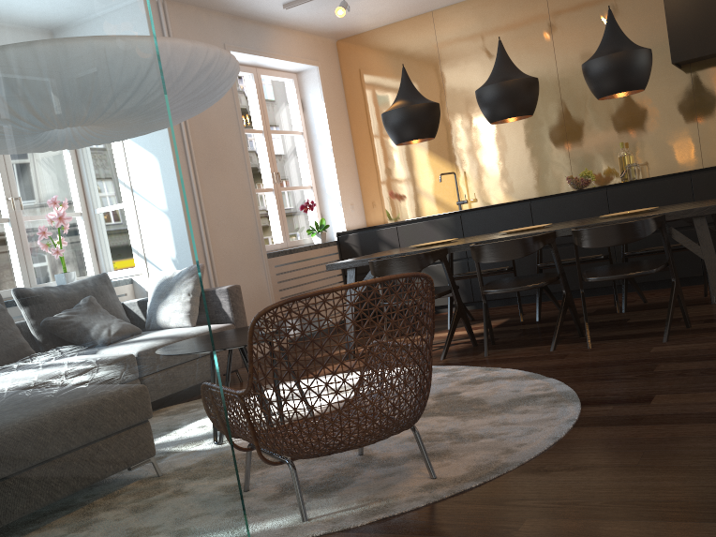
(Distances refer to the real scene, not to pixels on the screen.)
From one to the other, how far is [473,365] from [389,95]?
4.27 meters

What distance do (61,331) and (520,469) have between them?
5.15 feet

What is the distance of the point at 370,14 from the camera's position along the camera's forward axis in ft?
25.4

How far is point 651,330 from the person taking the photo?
492 cm

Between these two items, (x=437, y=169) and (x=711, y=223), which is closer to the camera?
(x=711, y=223)

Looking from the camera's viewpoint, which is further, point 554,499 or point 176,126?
point 176,126

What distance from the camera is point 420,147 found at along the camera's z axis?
8.24m

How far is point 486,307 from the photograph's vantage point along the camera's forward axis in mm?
5202

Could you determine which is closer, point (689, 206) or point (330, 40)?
point (689, 206)

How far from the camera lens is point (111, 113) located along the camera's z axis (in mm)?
1757

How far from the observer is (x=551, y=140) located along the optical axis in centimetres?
764

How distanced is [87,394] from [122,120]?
64 cm

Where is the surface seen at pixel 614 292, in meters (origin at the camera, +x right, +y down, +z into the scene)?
(1.79, 0.17, 5.84)

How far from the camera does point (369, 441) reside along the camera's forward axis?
258 centimetres

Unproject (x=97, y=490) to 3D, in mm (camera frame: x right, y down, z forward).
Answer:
(-618, 527, 1924)

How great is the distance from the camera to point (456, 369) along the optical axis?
15.3 ft

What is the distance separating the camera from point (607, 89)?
5112mm

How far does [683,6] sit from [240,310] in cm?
414

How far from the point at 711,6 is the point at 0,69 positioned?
5.98 meters

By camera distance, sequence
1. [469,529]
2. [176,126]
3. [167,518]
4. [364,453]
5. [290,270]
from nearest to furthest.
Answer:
[167,518], [469,529], [364,453], [176,126], [290,270]

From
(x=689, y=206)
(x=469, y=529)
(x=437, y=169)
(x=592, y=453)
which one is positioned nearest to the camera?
(x=469, y=529)

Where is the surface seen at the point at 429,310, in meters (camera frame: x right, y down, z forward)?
(0.23, 0.14, 2.72)

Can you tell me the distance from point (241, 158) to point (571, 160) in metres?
2.97
